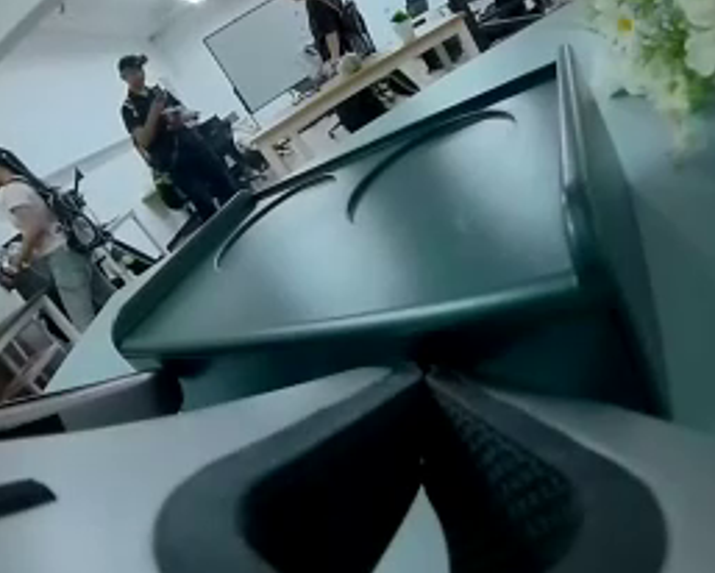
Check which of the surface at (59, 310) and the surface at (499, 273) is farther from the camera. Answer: the surface at (59, 310)
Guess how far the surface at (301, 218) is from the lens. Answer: 20.7 cm
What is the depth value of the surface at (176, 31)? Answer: 463.8 cm
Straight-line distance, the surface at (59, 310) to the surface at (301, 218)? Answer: 311.2 cm
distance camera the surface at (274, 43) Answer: 358.9 cm
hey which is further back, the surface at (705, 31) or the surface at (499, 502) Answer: the surface at (705, 31)
